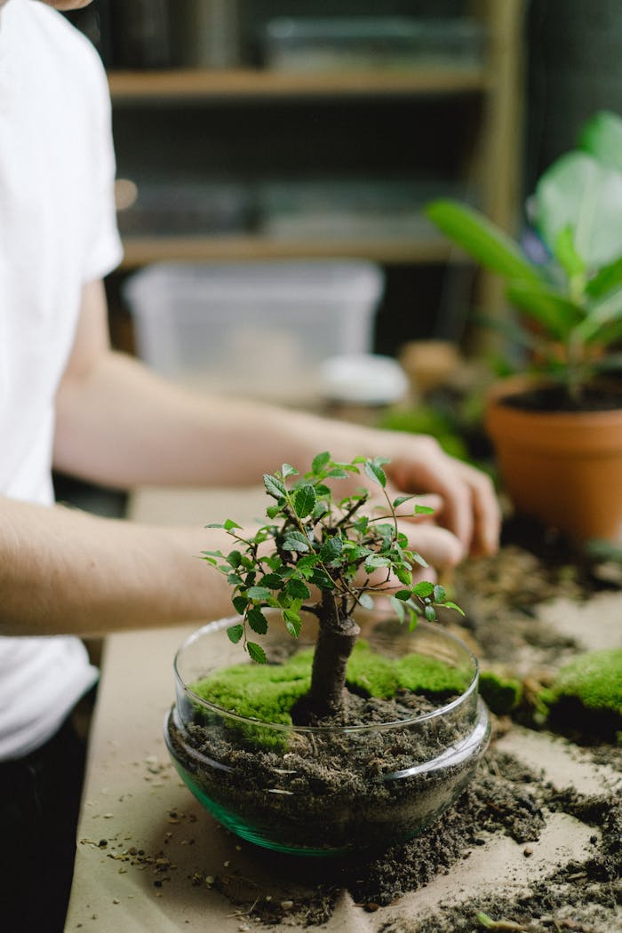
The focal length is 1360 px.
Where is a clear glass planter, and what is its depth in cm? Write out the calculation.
Position in the image: (326, 759)
Edge pixels: (170, 753), (486, 747)
Span in pixels = sqrt((486 - 170)**2 + (753 - 747)**2) = 316 px
Real span ~ 18.9 cm
Depth = focal length * real span / span in pixels = 1360 * 18.9 / 316 = 81.3 cm
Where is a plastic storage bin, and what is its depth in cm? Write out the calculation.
Position in the image: (253, 322)
Edge pixels: (134, 328), (373, 316)
Span in pixels = sqrt((373 - 134)**2 + (328 - 316)**2) = 239 px
Real span ~ 39.1 cm
Depth = focal length * real span / span in pixels = 1360 * 39.1 / 239 = 222.5 cm
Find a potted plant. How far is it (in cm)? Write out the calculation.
Position in the image: (327, 676)
Edge pixels: (324, 452), (324, 853)
Span in pixels = 853 - 452 = 401 px
Real span ~ 24.3 cm
Depth = focal length * real span / span in pixels = 1360 * 24.3 / 401 = 82.4 cm
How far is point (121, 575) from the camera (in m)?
0.93
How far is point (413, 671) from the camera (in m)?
0.90
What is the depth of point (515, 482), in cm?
130.2
